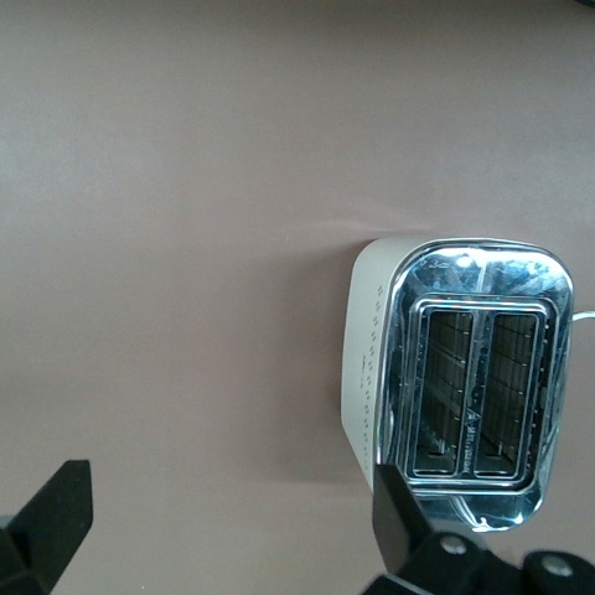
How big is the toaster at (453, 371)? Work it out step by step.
Real span ≈ 23.3 cm
Edges: (437, 518), (468, 239)
Span in pixels = sqrt((468 - 437)^2 + (518 - 239)^2) = 281 px
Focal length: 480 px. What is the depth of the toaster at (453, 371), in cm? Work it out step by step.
Depth = focal length * real span / span in pixels = 480 * 23.3 / 281 = 39.8 cm
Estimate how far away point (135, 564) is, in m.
0.596
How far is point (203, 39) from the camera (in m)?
0.510
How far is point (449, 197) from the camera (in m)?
0.542
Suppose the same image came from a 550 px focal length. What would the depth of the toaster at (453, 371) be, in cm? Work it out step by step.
Depth = focal length * real span / span in pixels = 550 * 23.3 / 281 = 45.6 cm
